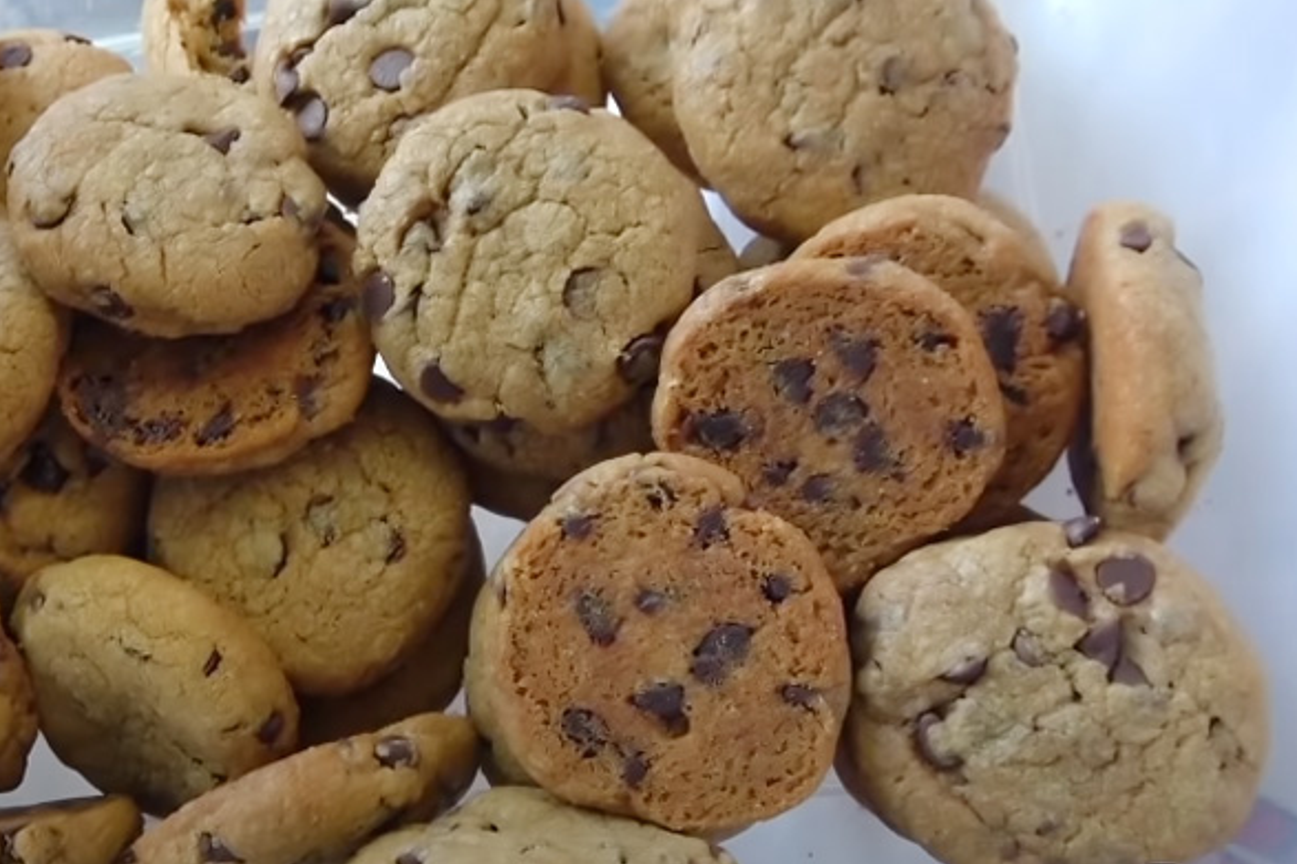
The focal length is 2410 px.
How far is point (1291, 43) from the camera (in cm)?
43.5
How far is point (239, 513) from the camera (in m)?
0.401
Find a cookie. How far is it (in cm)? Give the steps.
Location: (1055, 708)
Edges: (856, 672), (1267, 743)
Apparent size = sqrt((1267 - 856)**2 + (743 - 672)**2) = 417 px
Real size ~ 6.2 cm
Distance from the camera = focal length * real size / apparent size = 2410 * 6.2 / 417 = 35.8 cm
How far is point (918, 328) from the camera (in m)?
0.364
